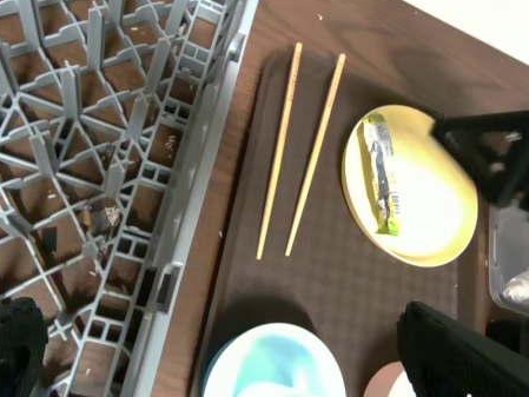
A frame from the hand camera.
Determine if the yellow plate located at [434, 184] is positioned left of the end effector. Answer: no
